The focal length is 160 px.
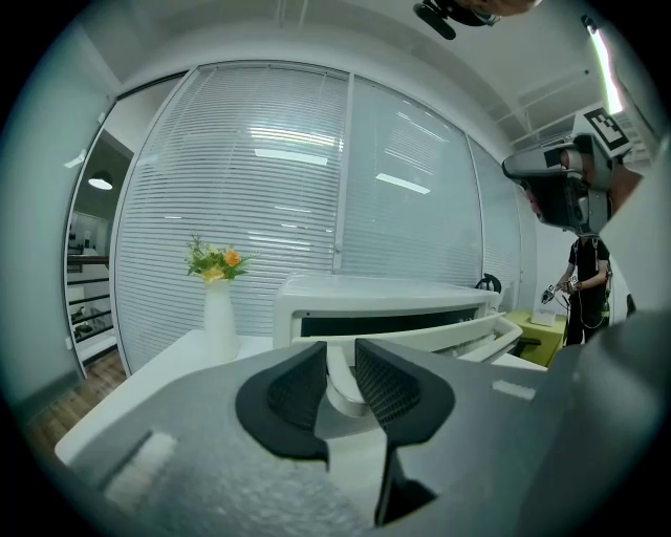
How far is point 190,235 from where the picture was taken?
0.50m

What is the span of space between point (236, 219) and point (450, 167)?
4.330 feet

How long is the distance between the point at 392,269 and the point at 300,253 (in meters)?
0.42

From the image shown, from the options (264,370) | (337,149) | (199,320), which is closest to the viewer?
(264,370)

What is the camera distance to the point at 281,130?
0.59 meters

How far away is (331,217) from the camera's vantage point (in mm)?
645

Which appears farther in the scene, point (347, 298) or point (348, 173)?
point (348, 173)

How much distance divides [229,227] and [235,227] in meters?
0.03

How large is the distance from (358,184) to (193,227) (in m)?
0.73

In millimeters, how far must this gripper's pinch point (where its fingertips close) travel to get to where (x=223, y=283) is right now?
394

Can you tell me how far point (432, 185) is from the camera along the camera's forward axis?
79.4cm

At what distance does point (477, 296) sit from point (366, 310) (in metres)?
0.22

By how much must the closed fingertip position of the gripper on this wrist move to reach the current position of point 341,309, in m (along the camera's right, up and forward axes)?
(-0.003, 0.009, 0.047)

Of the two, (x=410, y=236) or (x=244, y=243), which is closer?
(x=244, y=243)

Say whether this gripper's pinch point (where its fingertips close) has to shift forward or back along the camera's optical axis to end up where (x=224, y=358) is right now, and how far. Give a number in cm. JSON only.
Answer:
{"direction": "forward", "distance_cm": 24.6}

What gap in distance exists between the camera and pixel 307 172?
620 millimetres

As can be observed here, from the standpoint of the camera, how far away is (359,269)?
67.3cm

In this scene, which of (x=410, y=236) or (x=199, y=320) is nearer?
(x=199, y=320)

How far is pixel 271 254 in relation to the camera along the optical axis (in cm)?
58.8

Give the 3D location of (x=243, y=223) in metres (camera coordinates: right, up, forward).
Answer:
(-0.365, 0.168, 0.561)

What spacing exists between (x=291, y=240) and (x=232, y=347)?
42.6cm

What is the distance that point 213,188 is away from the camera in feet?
1.71

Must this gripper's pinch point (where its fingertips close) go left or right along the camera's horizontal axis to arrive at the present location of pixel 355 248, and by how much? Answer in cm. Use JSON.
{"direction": "right", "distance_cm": 7.5}

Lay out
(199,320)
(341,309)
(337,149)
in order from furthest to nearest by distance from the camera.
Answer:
(337,149), (199,320), (341,309)

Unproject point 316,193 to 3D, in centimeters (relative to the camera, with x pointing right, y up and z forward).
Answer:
(-8.6, 30.9, 62.9)

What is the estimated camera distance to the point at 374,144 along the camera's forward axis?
2.277ft

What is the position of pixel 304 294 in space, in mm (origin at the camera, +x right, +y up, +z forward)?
(-31, -27, 149)
